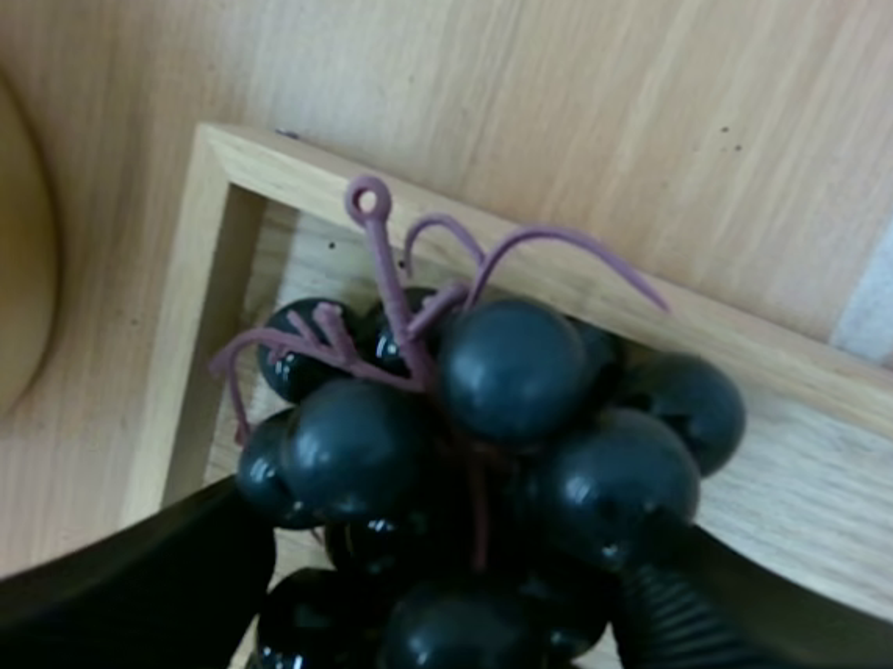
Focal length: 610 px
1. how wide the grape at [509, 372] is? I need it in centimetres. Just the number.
1.9
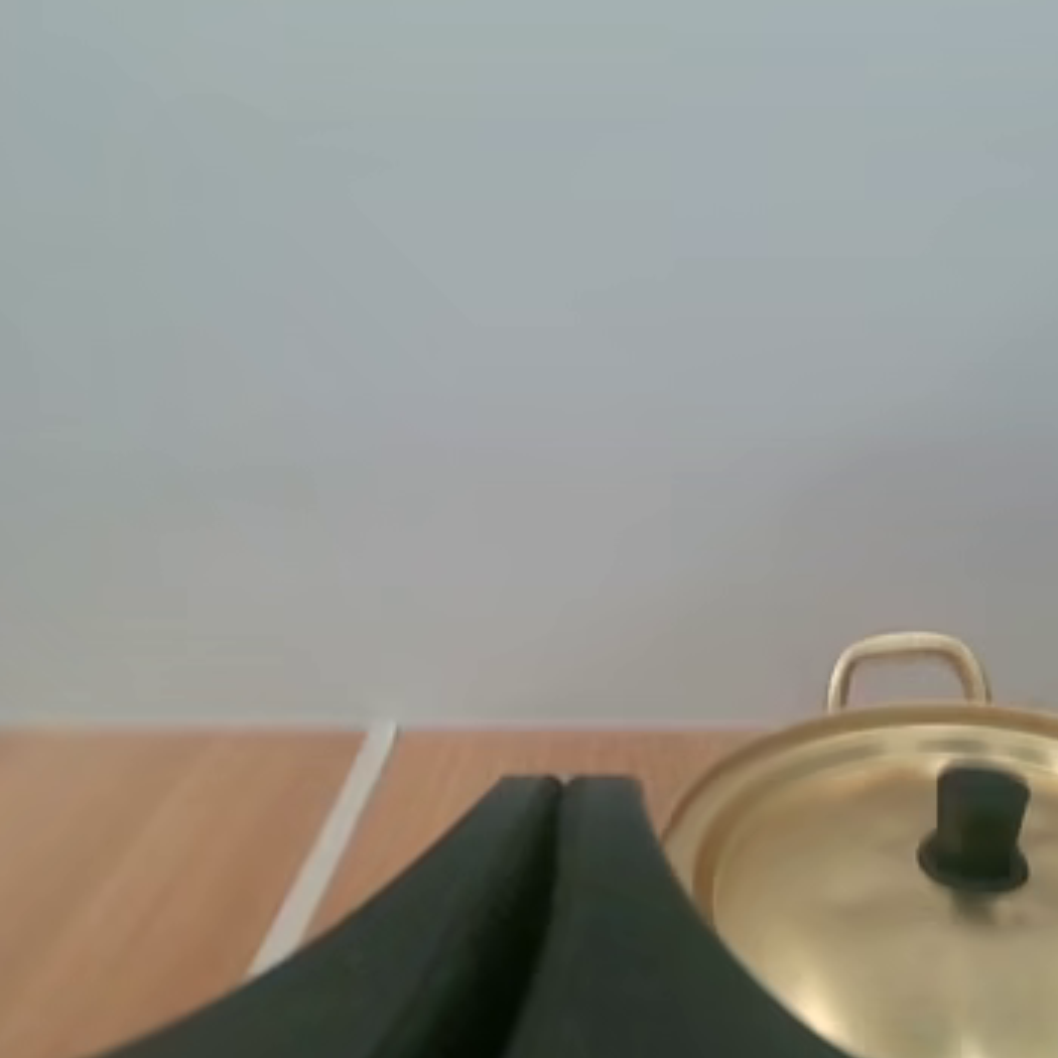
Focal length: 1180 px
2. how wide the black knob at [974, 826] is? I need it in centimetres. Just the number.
2.1
